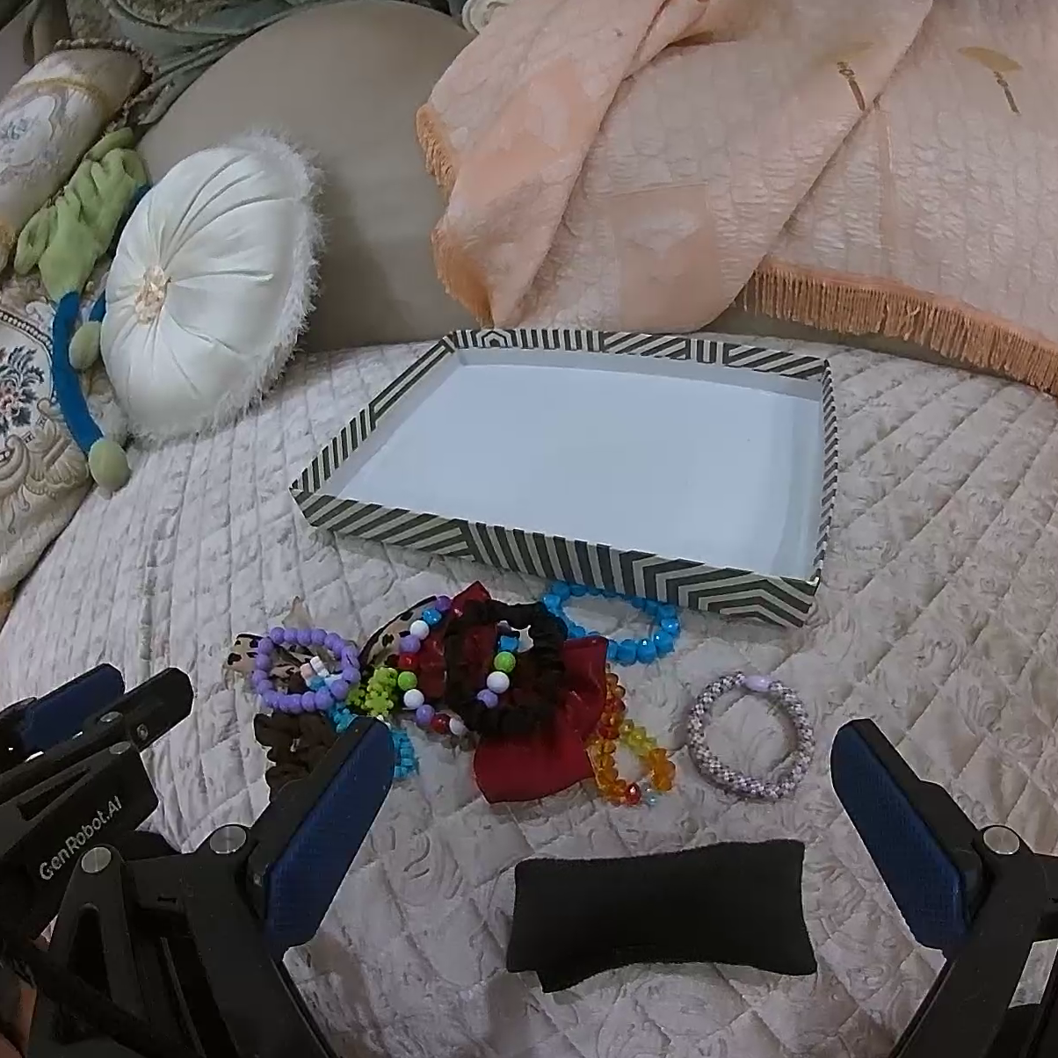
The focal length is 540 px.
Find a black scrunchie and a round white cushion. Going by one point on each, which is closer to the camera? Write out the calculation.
Black scrunchie: at (538, 680), depth ≈ 22.0 cm
Round white cushion: at (215, 256), depth ≈ 38.7 cm
Compare the depths: 22.0 < 38.7
Closer: black scrunchie
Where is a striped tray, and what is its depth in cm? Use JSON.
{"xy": [738, 593], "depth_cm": 24.6}
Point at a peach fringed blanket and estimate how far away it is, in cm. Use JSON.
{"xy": [855, 141], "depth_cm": 30.5}
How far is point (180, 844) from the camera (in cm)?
20.5
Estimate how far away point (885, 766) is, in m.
0.085
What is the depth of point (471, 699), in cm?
22.2
